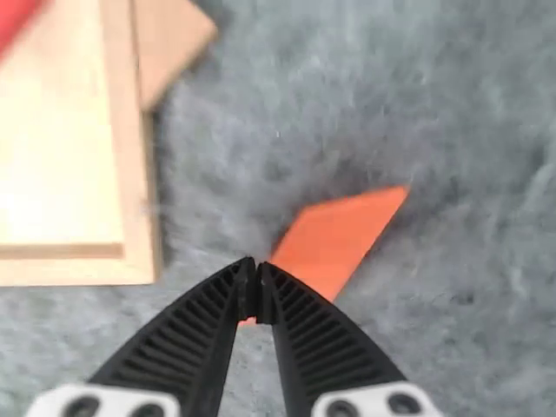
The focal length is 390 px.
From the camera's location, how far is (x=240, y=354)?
0.484ft

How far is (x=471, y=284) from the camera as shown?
14.0cm

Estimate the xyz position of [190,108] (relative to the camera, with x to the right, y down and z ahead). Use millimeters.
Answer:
(-32, -33, 130)

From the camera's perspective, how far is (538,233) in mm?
136

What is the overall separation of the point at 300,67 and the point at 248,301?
7.6 centimetres

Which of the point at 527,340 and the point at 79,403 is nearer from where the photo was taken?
the point at 79,403

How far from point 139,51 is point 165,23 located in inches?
0.46

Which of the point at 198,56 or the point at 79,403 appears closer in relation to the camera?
the point at 79,403

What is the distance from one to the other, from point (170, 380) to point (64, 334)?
0.298 ft

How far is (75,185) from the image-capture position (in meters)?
0.134

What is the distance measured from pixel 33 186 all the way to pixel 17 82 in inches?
1.35

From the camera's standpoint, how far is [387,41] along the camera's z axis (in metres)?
0.125

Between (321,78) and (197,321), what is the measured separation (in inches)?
3.29

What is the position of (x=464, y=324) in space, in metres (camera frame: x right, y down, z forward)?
(0.065, 0.042, 0.143)

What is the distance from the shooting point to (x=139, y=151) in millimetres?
124

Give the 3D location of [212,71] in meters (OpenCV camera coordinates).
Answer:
(-0.024, -0.045, 0.128)

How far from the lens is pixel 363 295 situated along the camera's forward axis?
14.2 centimetres

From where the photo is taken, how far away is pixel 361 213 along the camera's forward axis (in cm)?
12.9

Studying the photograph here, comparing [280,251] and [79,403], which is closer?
[79,403]

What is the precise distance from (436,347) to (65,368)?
5.52 inches

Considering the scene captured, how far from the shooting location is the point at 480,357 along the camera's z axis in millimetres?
146
